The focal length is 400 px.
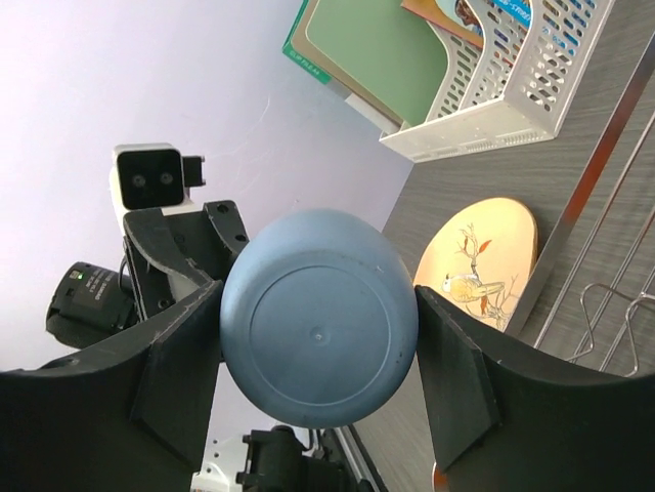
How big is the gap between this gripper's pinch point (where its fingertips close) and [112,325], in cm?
21.5

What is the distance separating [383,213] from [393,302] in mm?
703

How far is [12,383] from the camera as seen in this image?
0.045m

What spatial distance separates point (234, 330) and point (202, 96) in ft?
2.182

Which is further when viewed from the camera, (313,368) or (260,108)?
(260,108)

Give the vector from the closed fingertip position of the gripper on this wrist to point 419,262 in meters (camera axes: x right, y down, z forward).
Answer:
(0.141, 0.008, 0.466)

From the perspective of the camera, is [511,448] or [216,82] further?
[216,82]

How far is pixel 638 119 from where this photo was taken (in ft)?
1.234

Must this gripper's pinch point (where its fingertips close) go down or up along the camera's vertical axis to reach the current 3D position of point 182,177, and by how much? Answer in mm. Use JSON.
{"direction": "up", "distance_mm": 64}

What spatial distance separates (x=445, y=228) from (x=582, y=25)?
0.920ft

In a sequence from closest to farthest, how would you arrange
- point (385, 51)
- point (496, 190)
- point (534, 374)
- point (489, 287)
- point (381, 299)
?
point (534, 374) → point (381, 299) → point (489, 287) → point (496, 190) → point (385, 51)

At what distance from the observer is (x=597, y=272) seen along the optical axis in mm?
351

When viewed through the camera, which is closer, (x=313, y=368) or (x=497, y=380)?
(x=497, y=380)

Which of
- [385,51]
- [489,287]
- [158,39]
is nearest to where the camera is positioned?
[489,287]

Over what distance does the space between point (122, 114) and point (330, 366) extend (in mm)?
691

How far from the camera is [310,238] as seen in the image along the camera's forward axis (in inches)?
4.34

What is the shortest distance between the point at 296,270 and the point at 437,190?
587mm

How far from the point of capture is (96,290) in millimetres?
292

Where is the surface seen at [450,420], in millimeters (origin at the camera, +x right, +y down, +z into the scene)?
(30, 43, 98)

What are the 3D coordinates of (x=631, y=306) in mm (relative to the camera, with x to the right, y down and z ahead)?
(238, 48, 312)

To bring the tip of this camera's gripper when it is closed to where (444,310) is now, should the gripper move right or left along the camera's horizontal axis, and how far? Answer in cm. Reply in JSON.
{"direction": "right", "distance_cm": 3.5}

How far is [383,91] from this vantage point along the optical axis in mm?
584

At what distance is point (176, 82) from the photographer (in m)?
0.669

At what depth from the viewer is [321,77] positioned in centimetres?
61.3

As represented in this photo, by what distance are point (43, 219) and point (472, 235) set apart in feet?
2.202

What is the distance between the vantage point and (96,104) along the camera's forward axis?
2.114ft

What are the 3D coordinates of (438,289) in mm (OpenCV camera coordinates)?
(144, 58, 528)
